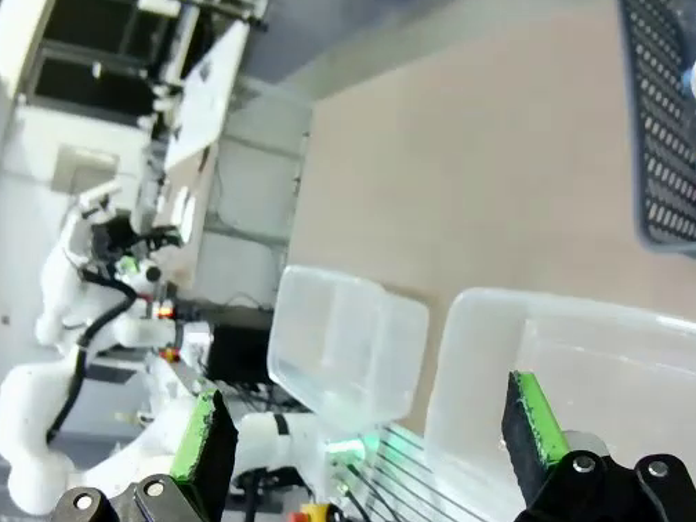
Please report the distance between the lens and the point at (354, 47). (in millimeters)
About 3001 mm.
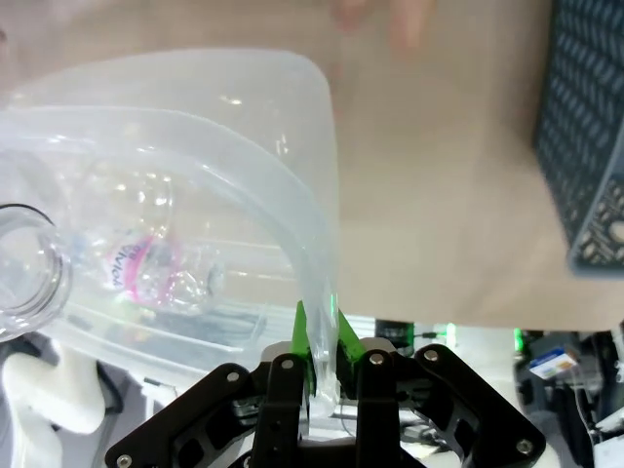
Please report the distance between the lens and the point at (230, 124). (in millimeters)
About 273 mm.
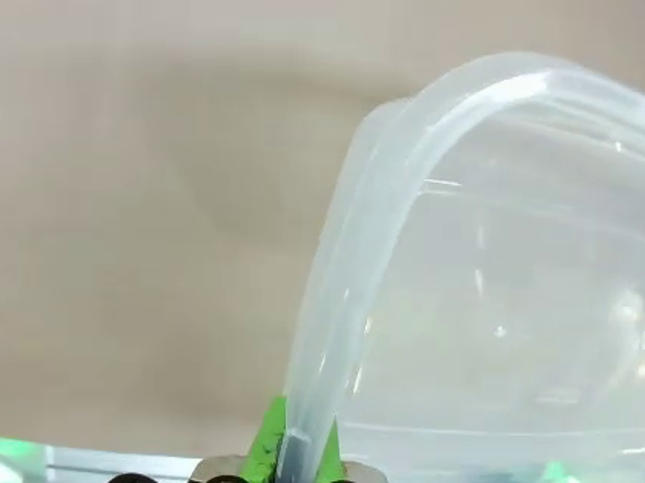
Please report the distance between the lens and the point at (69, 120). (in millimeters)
About 269 mm.
